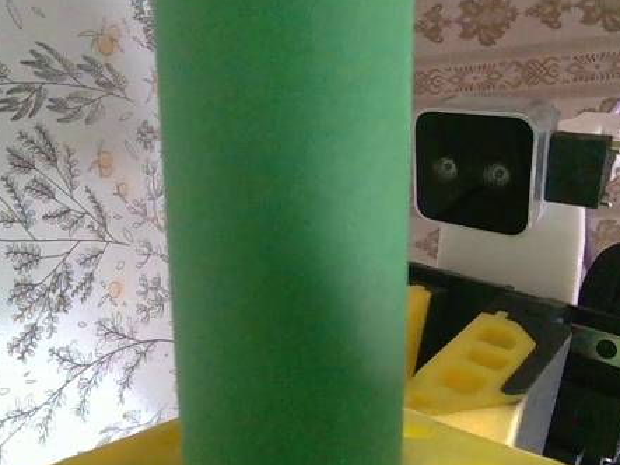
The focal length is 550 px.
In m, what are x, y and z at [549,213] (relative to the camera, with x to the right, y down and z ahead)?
(0.078, -0.006, 0.181)

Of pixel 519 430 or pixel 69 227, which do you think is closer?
pixel 519 430

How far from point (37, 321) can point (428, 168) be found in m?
0.184

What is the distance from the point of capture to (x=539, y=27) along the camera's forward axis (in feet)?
2.103

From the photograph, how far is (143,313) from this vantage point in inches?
12.35

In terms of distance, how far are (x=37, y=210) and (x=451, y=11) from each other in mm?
585

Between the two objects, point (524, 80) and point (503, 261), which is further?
point (524, 80)

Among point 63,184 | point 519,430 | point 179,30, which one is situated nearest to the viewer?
point 179,30

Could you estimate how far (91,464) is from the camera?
70mm

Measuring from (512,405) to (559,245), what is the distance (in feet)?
0.240

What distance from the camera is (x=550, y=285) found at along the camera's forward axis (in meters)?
0.190

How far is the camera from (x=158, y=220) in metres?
0.327

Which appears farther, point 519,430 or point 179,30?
point 519,430

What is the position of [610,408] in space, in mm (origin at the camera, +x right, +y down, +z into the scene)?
(93, 54, 171)

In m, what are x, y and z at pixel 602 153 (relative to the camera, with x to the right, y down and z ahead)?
(0.086, -0.023, 0.163)

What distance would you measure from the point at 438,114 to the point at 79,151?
0.583 ft

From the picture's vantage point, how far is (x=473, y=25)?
66.6 cm

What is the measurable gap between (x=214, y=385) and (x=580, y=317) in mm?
164

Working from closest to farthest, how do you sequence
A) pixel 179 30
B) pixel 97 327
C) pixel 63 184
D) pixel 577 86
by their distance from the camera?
pixel 179 30, pixel 63 184, pixel 97 327, pixel 577 86

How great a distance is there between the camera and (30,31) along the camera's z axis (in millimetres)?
236

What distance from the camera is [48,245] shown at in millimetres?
248

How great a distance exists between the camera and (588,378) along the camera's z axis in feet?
0.587
